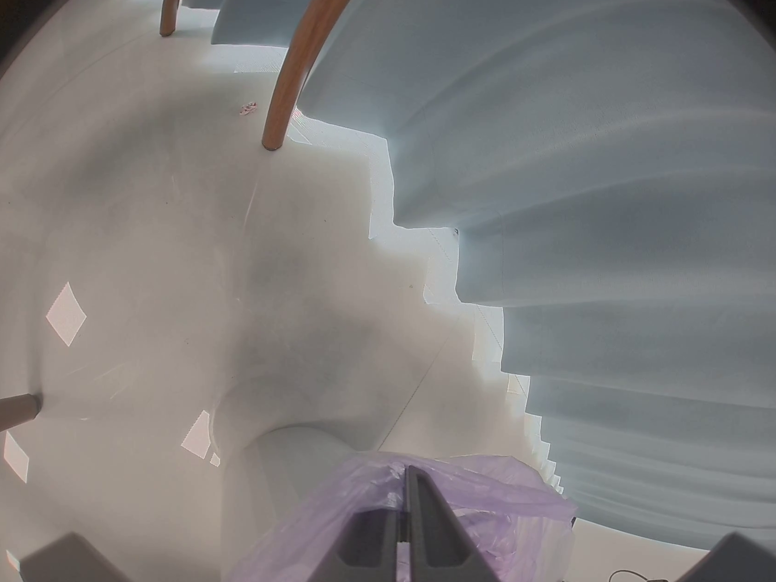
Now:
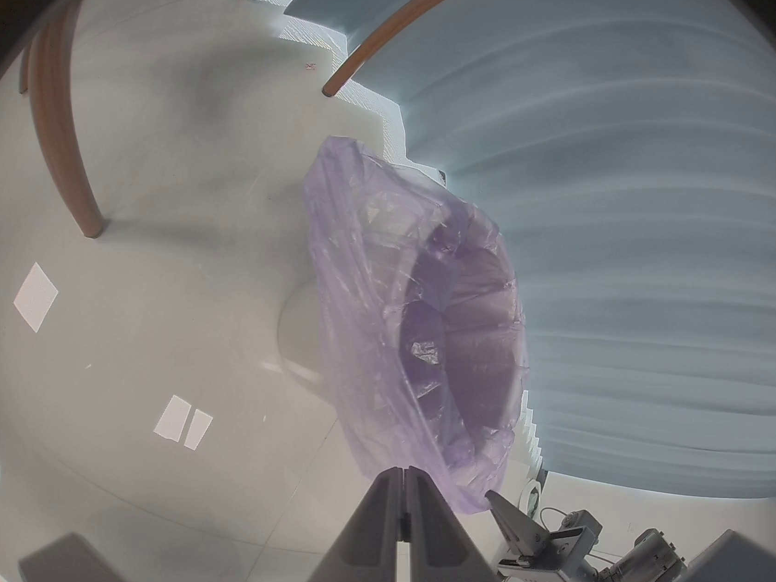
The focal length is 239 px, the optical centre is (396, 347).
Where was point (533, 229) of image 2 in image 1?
[577, 311]
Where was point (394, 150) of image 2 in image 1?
[381, 212]
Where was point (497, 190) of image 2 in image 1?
[528, 273]
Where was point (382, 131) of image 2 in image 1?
[362, 182]
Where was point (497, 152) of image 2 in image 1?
[530, 207]
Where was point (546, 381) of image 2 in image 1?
[577, 457]
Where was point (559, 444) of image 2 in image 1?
[587, 503]
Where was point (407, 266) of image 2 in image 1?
moved
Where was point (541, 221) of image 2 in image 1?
[589, 302]
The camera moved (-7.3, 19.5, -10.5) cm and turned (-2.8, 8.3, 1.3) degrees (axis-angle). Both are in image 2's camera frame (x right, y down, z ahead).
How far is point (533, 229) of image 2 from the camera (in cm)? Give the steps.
Match in image 1: (577, 311)
Lens distortion: too large to triangulate
Estimated depth ≈ 48.2 cm
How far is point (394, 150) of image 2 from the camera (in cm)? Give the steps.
Match in image 1: (381, 212)
Lens distortion: too large to triangulate
Estimated depth ≈ 42.4 cm
